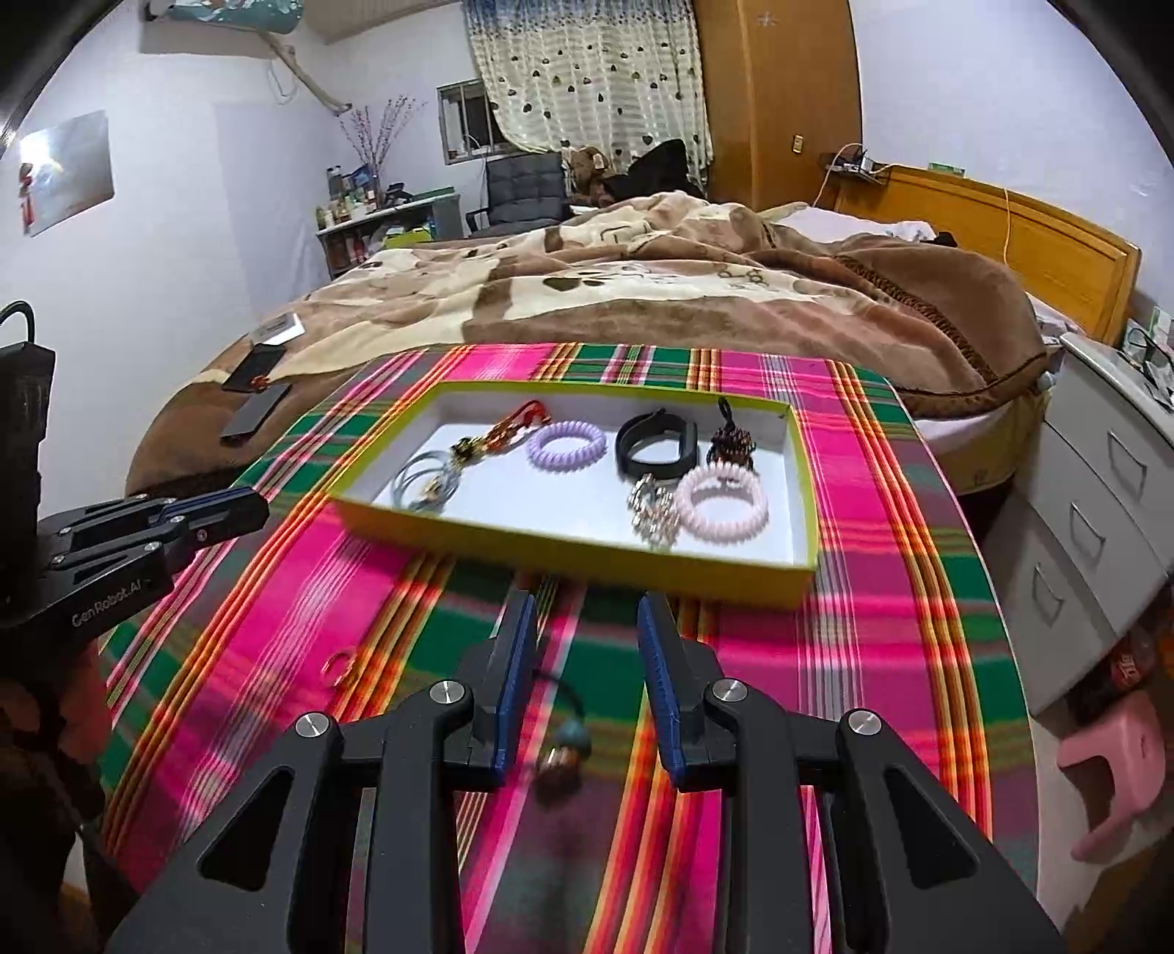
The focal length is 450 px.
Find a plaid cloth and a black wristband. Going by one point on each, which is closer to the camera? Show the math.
Plaid cloth: pixel (899, 630), depth ≈ 18.1 cm
Black wristband: pixel (650, 425), depth ≈ 31.4 cm
Compare the depths: 18.1 < 31.4
Closer: plaid cloth
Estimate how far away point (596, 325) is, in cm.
66.5
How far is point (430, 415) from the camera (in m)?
0.355
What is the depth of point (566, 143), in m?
1.990
